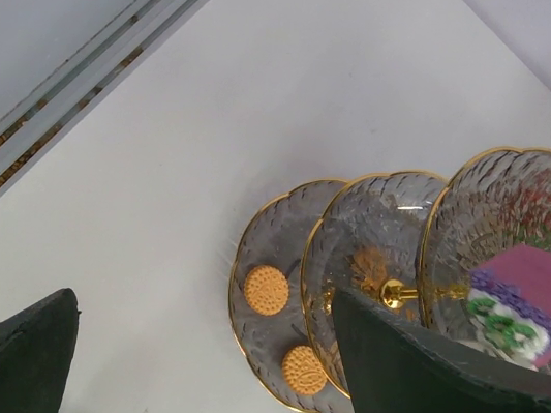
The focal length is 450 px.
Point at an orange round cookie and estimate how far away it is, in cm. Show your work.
Pixel: (267, 287)
Endpoints: (266, 265), (266, 315)
Size in the image = 315 − 265 = 50 px
Real size ≈ 5.0 cm
Depth = focal length × real size ÷ size in the image = 450 × 5.0 ÷ 50 = 45.0 cm
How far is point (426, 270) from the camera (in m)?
0.23
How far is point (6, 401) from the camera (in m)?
0.10
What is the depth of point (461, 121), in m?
0.56
